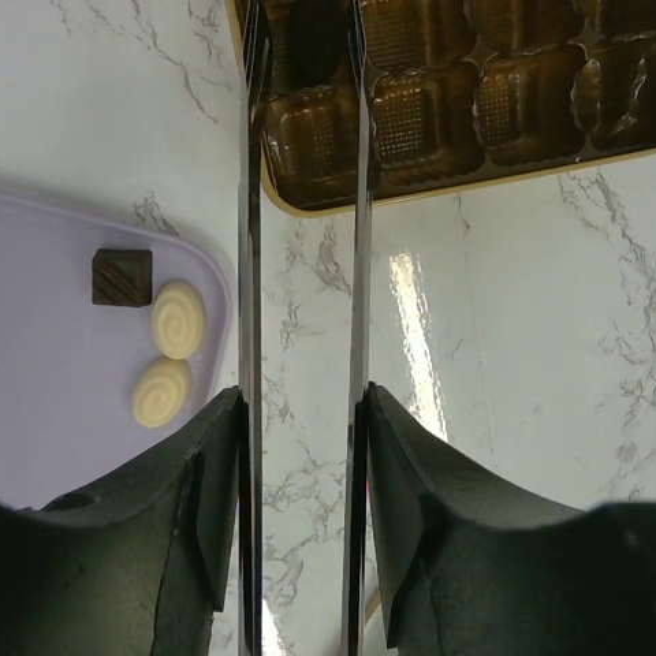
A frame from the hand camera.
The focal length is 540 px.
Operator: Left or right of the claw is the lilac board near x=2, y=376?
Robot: left
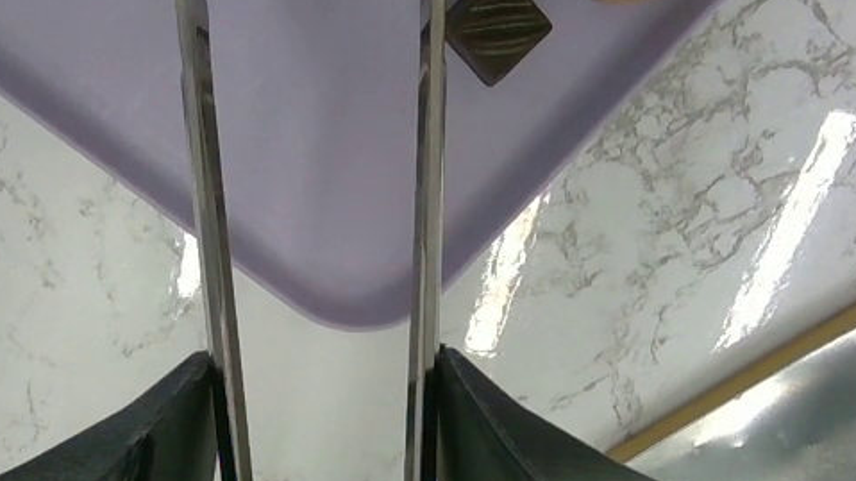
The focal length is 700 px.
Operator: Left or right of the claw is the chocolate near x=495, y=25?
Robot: right
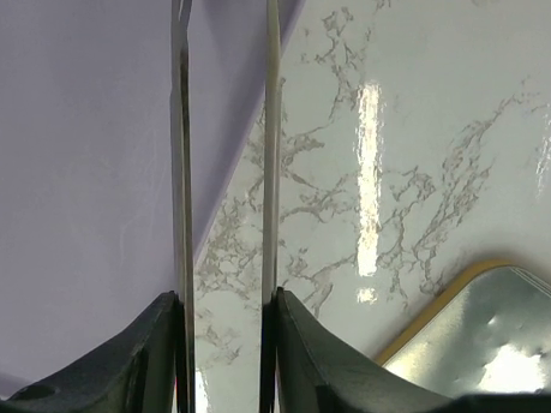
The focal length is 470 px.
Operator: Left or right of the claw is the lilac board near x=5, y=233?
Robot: left
